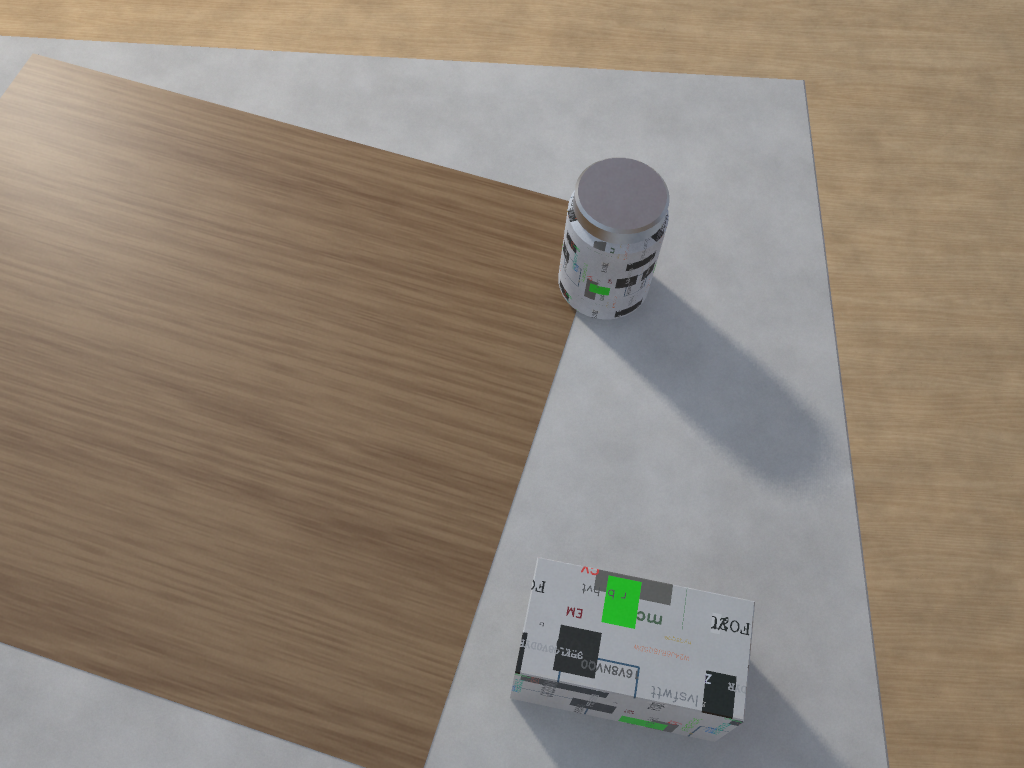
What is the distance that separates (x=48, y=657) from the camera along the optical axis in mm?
608

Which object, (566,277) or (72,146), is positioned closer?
(566,277)

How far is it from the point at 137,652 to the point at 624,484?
317 mm

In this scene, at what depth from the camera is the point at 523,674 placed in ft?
1.780

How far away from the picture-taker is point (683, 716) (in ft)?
1.821

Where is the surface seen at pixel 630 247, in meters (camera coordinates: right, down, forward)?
(0.075, -0.086, 0.650)

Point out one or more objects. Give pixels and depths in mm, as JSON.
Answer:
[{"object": "box", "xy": [635, 650], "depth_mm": 550}]

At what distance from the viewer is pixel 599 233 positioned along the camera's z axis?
642 millimetres

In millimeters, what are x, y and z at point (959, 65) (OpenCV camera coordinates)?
(778, -554, 1789)

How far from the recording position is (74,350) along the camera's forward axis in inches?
27.63

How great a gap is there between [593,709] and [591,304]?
27.0cm

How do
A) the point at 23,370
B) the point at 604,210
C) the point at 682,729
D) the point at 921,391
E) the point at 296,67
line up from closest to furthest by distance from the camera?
the point at 682,729 < the point at 604,210 < the point at 23,370 < the point at 296,67 < the point at 921,391

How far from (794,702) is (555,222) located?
0.372m

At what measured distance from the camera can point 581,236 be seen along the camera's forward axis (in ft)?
2.148

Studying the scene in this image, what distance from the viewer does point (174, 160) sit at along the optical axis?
779mm

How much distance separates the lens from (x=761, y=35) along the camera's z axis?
180.4 centimetres

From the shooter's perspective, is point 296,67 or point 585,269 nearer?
point 585,269

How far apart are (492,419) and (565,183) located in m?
0.207
